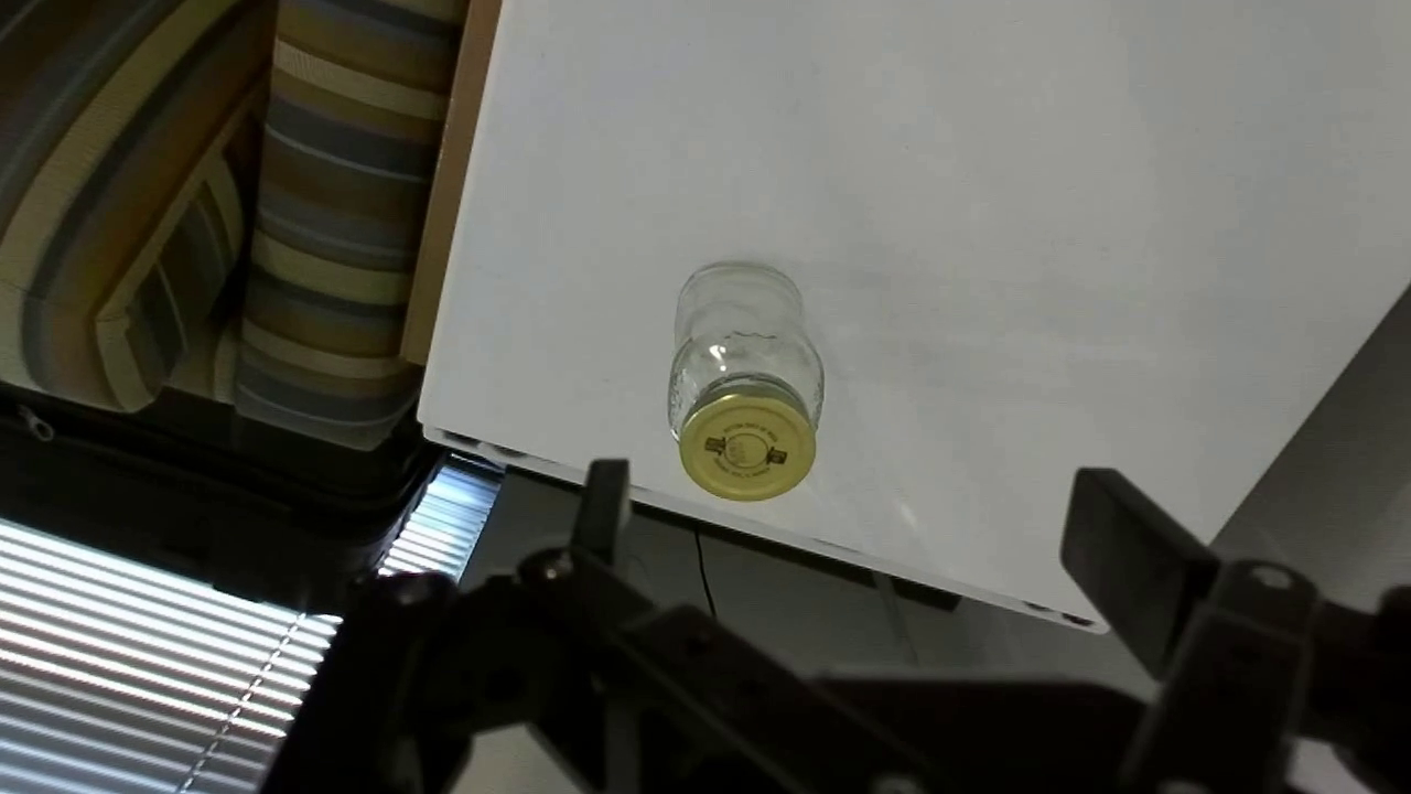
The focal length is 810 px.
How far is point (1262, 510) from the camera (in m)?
0.80
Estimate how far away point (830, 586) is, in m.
1.18
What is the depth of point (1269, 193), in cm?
50.2
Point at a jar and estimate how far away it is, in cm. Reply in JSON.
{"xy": [746, 365], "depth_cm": 39.2}
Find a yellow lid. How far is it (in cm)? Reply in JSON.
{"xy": [746, 433], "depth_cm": 38.3}
